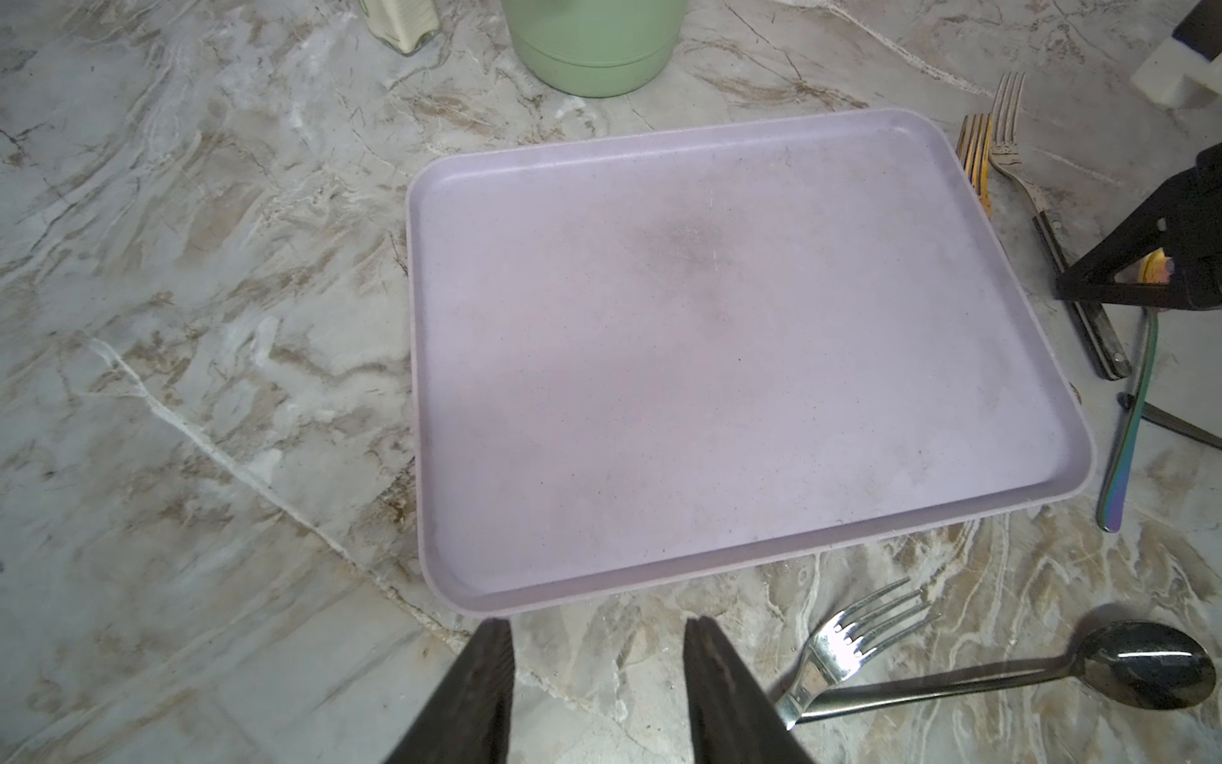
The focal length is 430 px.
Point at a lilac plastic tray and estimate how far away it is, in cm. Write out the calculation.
Pixel: (736, 364)
Edge pixels: (417, 396), (1015, 280)
Size in pixels = √((1015 − 417)² + (396 − 280)²) = 609 px
Actual size ≈ 39.2 cm
Depth = focal length × actual size / size in pixels = 430 × 39.2 / 609 = 27.7 cm
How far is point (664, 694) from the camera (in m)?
0.21
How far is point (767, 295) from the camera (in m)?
0.27
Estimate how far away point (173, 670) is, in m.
0.20
